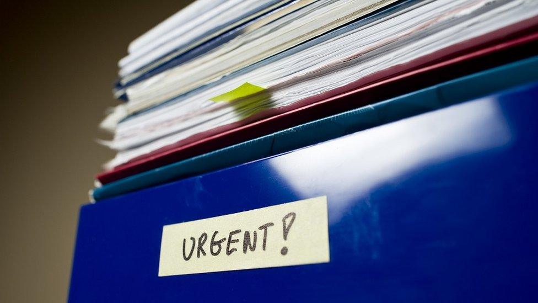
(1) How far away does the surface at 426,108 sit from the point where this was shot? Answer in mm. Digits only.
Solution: 207
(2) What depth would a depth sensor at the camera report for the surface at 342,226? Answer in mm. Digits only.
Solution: 206
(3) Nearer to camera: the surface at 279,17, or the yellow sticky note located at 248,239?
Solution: yellow sticky note located at 248,239
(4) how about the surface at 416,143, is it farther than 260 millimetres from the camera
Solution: Nope
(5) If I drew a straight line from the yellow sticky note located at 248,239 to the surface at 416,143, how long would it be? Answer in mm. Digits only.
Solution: 79
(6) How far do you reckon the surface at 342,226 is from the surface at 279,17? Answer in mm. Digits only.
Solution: 117
